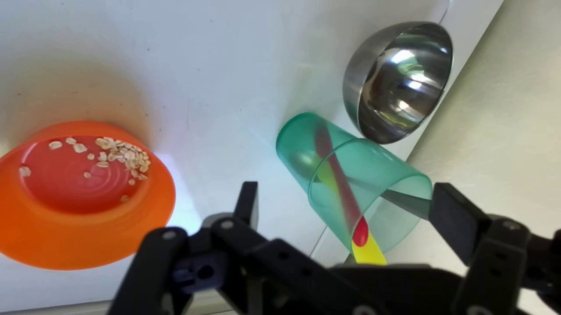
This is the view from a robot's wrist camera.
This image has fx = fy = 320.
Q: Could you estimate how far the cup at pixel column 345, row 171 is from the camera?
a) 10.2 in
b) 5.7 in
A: a
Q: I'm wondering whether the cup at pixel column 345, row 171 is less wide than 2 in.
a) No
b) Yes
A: a
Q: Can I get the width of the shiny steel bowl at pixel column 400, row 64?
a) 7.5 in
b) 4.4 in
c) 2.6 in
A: b
